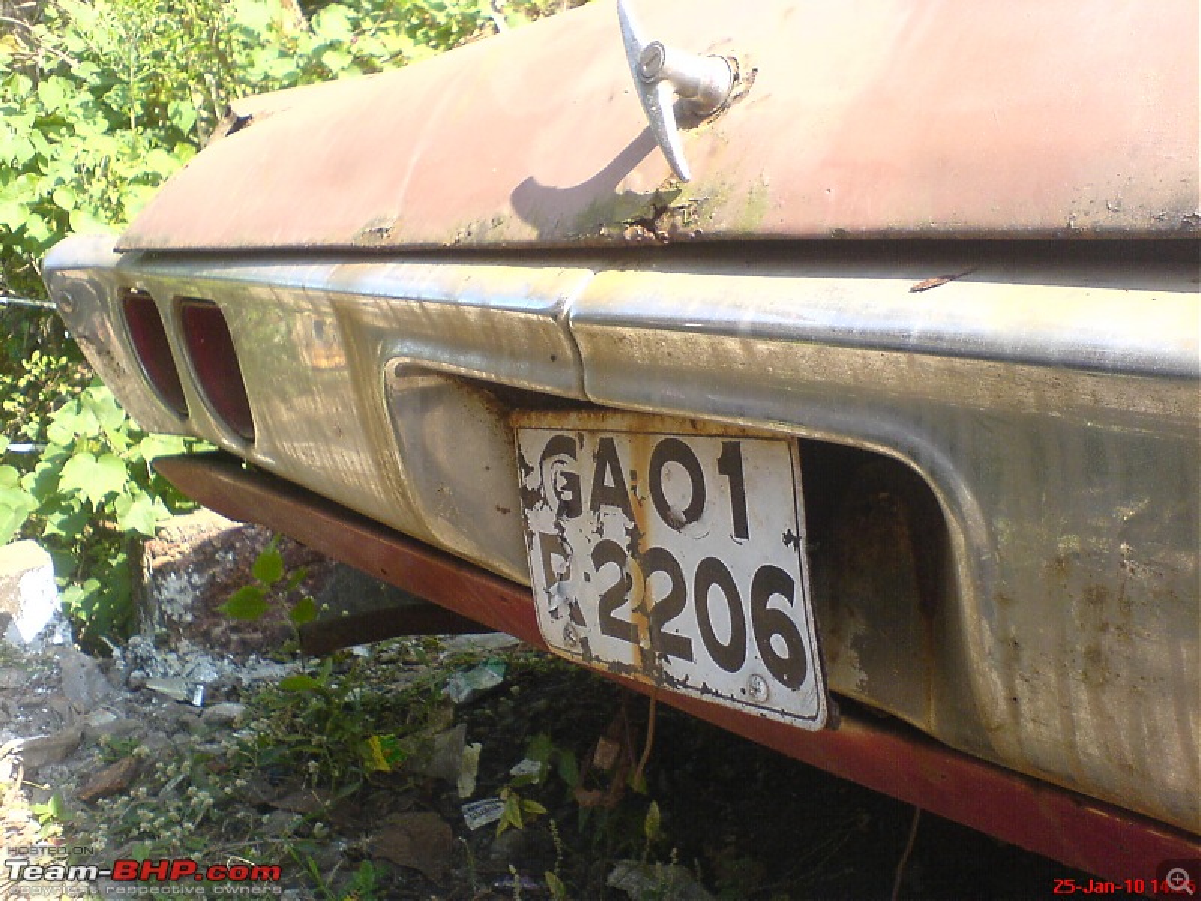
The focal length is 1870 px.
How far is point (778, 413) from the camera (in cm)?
123.8
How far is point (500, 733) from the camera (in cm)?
225.8
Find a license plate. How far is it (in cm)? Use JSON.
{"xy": [674, 557], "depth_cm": 138.7}
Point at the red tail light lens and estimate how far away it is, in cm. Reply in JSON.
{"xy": [216, 364], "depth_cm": 185.4}
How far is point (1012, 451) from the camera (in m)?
1.146
